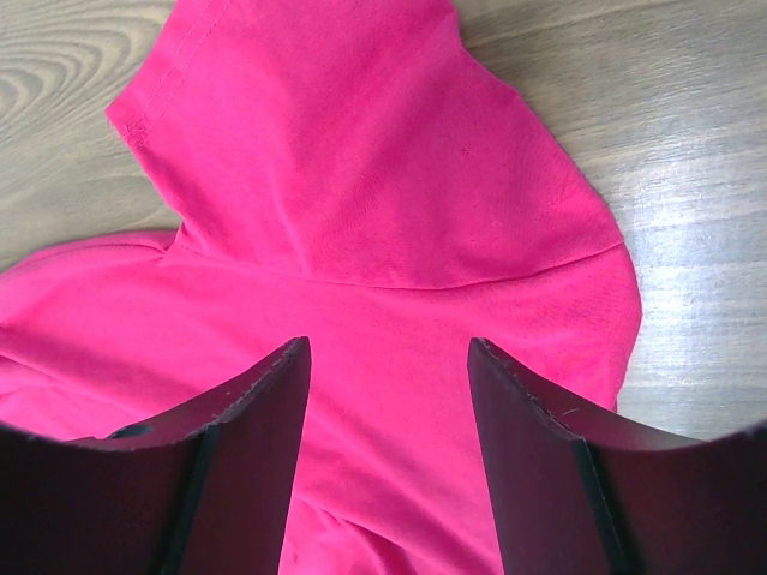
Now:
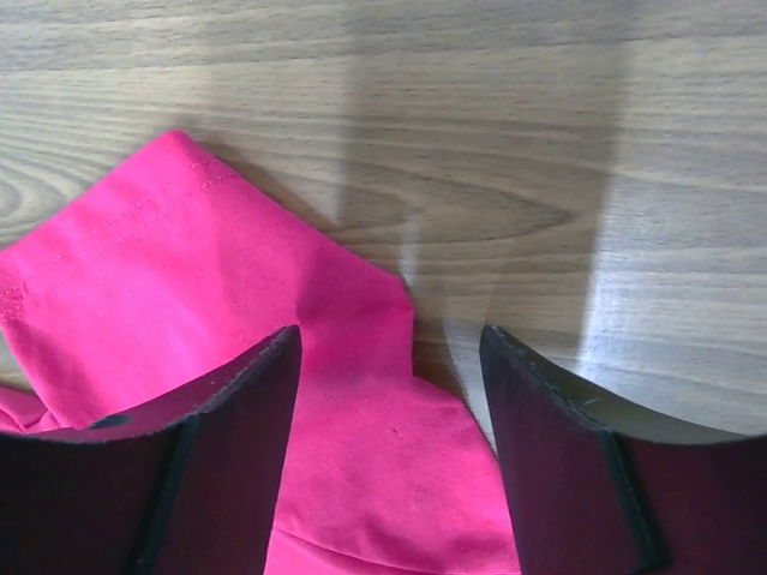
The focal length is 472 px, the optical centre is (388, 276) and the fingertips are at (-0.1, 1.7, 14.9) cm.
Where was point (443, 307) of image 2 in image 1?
[483, 3]
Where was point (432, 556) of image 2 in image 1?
[518, 264]
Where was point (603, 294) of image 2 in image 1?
out of view
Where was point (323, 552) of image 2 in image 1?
[422, 294]
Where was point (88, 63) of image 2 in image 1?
out of view
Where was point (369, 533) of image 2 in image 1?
[459, 262]
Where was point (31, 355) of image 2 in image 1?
[160, 175]
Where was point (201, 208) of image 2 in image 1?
out of view
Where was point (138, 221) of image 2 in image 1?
[217, 9]
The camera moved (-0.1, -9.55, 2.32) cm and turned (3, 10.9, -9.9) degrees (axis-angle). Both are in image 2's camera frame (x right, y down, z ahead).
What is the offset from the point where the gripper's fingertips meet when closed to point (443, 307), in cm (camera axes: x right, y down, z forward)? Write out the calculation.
In image 1: (483, 3)
Lens distortion: small
Corrected for the turn = (483, 3) rotated by (-3, -10.9, 9.9) degrees = (432, 54)
Disparity in y = 54 - 307 = -253 px
Pixels from centre = 54 - 276 = -222 px
Depth = (focal length · move down - pixels from centre · move ahead) / disparity = (472 · (-9.55) - (-222) · 2.32) / (-253) = (-4507.6 - (-515.04)) / (-253) = -3992.56 / (-253) = 15.8 cm
Right of the camera = (x - centre x) · depth / focal length = (443 - 388) · 15.8 / 472 = 1.8 cm
Down from the camera = (y - centre y) · depth / focal length = (307 - 276) · 15.8 / 472 = 1.0 cm
From the fingertips = (right, down, depth) - fingertips = (1.8, 1.0, 15.8) - (-0.1, 1.7, 14.9) = (1.9, -0.7, 0.9) cm
Is that point where the fingertips would close? maybe
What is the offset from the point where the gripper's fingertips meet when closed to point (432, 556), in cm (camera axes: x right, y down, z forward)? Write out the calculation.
In image 1: (518, 264)
Lens distortion: small
Corrected for the turn = (518, 264) rotated by (-3, -10.9, 9.9) degrees = (424, 303)
Disparity in y = 303 - 556 = -253 px
Pixels from centre = 303 - 276 = 27 px
Depth = (focal length · move down - pixels from centre · move ahead) / disparity = (472 · (-9.55) - 27 · 2.32) / (-253) = (-4507.6 - 62.64) / (-253) = -4570.24 / (-253) = 18.1 cm
Right of the camera ≈ 1.7 cm
Down from the camera ≈ 11.1 cm
From the fingertips = (right, down, depth) - fingertips = (1.7, 11.1, 18.1) - (-0.1, 1.7, 14.9) = (1.8, 9.4, 3.2) cm
Is that point where the fingertips would close? no
